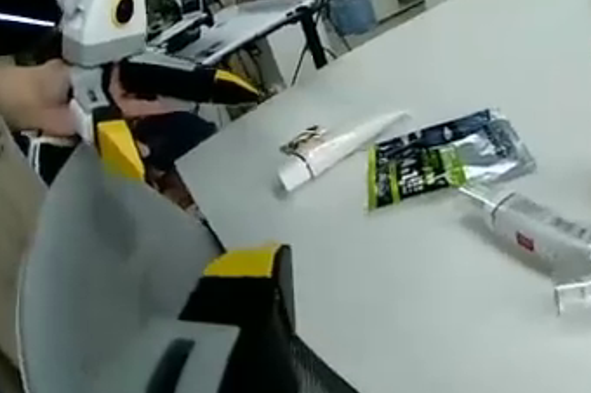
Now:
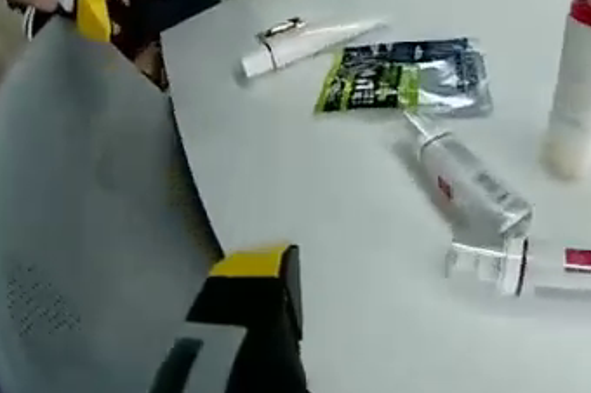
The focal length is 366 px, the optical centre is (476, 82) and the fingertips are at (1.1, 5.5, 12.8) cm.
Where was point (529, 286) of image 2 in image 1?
out of view
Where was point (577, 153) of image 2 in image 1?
out of view
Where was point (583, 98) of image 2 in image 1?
out of view
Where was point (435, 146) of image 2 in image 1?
[502, 210]
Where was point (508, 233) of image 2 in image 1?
out of view
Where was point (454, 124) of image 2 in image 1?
[510, 185]
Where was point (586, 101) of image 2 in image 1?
out of view
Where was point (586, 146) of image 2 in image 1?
out of view
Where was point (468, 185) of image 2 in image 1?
[548, 232]
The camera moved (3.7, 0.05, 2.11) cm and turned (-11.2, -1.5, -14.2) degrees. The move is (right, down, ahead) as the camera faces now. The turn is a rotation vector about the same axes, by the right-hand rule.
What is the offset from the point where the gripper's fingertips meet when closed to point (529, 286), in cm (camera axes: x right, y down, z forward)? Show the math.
Same point in image 1: out of view, so can't triangulate
Depth ≈ 16.7 cm
Right of the camera ≈ 2.7 cm
Down from the camera ≈ 10.6 cm
From the fingertips = (right, down, depth) - fingertips = (2.7, 10.6, 16.7) - (1.1, 5.5, 12.8) = (1.6, 5.1, 3.9) cm
Would the fingertips close on that exact spot? no
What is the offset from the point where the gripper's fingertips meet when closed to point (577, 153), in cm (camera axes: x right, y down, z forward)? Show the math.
Same point in image 1: out of view, so can't triangulate
Depth ≈ 23.8 cm
Right of the camera ≈ 6.9 cm
Down from the camera ≈ 4.9 cm
From the fingertips = (right, down, depth) - fingertips = (6.9, 4.9, 23.8) - (1.1, 5.5, 12.8) = (5.8, -0.6, 11.0) cm
Would the fingertips close on that exact spot? no
